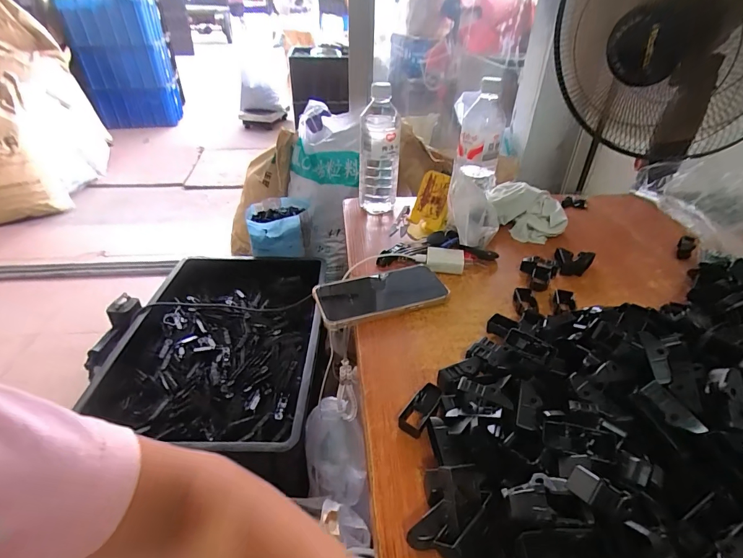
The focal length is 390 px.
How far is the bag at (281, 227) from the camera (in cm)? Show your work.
Edge pixels: (246, 227), (310, 227)
Real size ≈ 19.1 cm
Size in the image = 310 - 246 = 64 px
Distance = focal length * real size / size in the image = 390 * 19.1 / 64 = 116.4 cm
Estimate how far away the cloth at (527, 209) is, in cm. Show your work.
Edge pixels: (495, 212), (565, 212)
Real size ≈ 12.1 cm
Size in the image = 565 - 495 = 70 px
Distance = focal length * real size / size in the image = 390 * 12.1 / 70 = 67.4 cm
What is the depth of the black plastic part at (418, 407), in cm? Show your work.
Edge pixels: (435, 385), (404, 433)
Real size ≈ 5.3 cm
Size in the image = sqrt((435 - 404)^2 + (433 - 385)^2) = 57 px
Distance = focal length * real size / size in the image = 390 * 5.3 / 57 = 36.3 cm
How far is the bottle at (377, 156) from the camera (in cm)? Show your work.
Edge pixels: (381, 82), (378, 214)
Real size ≈ 22.9 cm
Size in the image = sqrt((381 - 378)^2 + (214 - 82)^2) = 132 px
Distance = focal length * real size / size in the image = 390 * 22.9 / 132 = 67.7 cm
